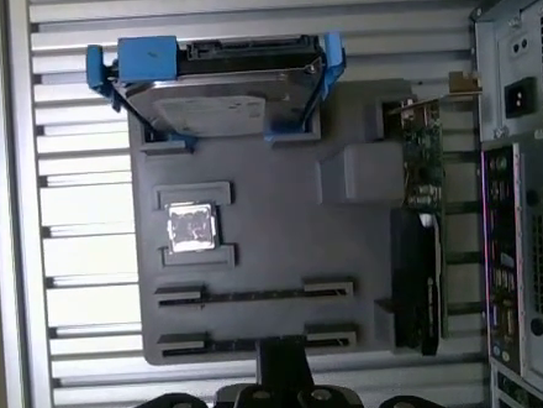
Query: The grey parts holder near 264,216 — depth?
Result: 36.9 cm
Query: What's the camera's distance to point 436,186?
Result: 30.3 cm
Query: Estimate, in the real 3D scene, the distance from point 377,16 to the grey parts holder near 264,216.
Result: 17.6 cm
